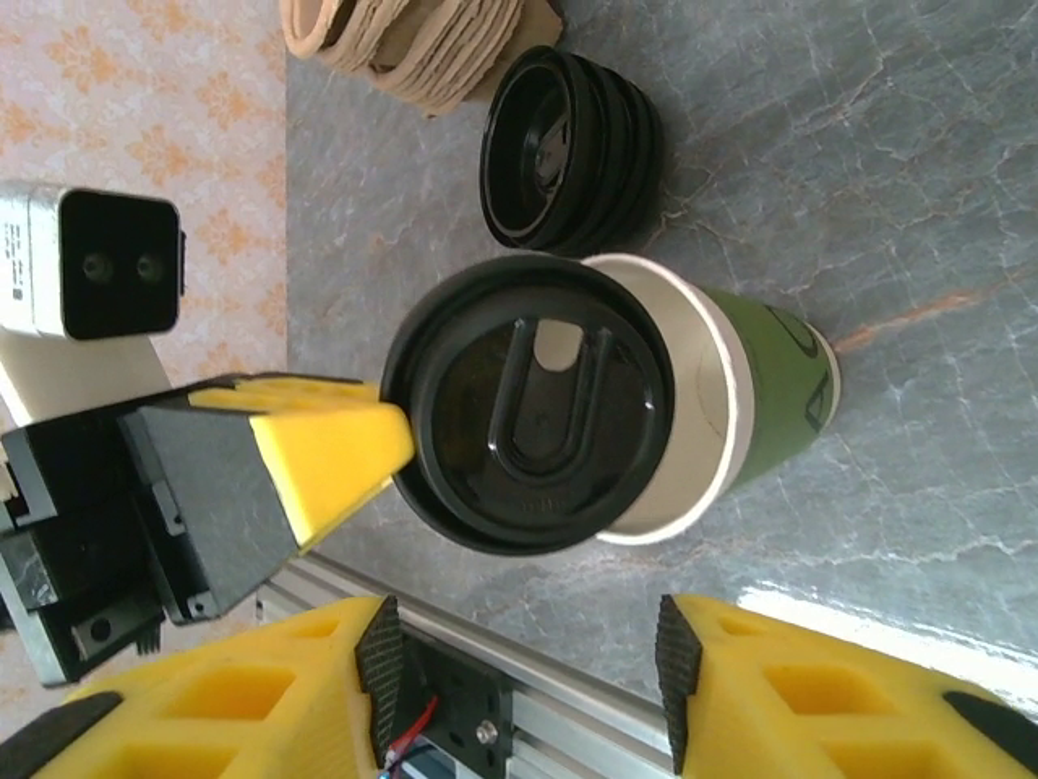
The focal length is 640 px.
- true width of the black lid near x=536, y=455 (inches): 3
